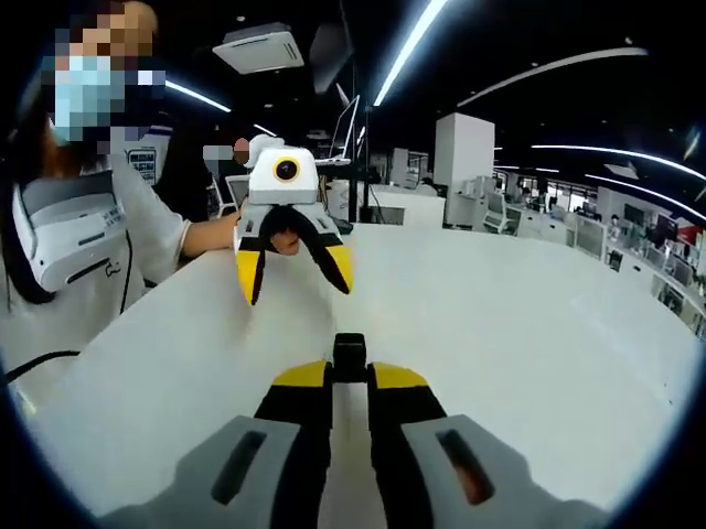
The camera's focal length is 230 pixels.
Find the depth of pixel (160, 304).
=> About 8.0 inches.
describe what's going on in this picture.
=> a wide fisheye view looks across a white table in a big office with a dark ceiling and long strip lights. a person in a white top and face mask sits on the left, holding a white gripper with black and yellow fingers over the table. another gripper's fingers reach in from the bottom, and desks and chairs fill the background.
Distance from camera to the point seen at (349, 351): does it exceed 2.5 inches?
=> Yes.
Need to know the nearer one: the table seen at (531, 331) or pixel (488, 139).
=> The table seen at (531, 331).
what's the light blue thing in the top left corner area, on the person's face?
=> a face mask
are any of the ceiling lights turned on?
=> yes, several are lit
